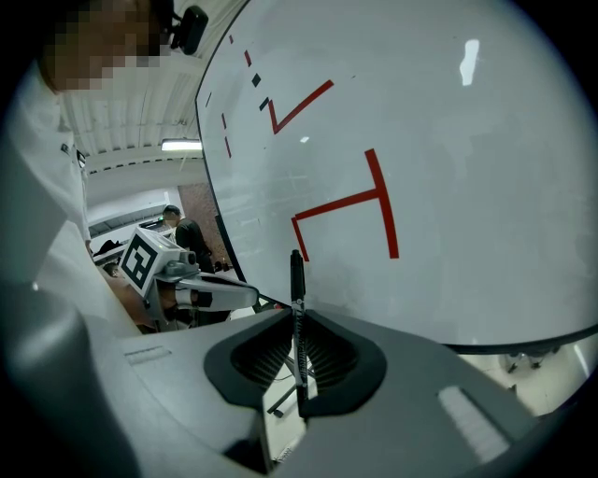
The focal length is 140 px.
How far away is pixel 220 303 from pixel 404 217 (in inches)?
9.34

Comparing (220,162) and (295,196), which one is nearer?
(295,196)

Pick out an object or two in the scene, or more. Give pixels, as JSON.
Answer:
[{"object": "black whiteboard marker", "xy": [295, 279]}]

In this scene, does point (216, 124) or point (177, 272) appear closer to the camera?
point (177, 272)

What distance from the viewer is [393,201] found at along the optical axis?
0.13 m

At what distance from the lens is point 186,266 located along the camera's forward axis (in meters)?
0.18

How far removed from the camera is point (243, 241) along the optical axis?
1.333ft

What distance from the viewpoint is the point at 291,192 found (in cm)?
21.8

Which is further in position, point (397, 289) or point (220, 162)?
point (220, 162)

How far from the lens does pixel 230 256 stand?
51.5 centimetres

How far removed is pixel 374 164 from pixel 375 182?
19 mm

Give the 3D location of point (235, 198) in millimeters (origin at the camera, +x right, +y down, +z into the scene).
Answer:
(-172, -110, 354)

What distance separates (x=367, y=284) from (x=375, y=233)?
0.07 metres

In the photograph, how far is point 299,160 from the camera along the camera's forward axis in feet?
0.61

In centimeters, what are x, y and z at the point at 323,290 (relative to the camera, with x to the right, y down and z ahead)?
(4.3, 9.3, 24.4)

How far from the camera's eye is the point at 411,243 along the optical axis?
128mm

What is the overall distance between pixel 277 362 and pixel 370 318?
0.18 meters

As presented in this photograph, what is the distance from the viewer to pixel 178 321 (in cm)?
15.3
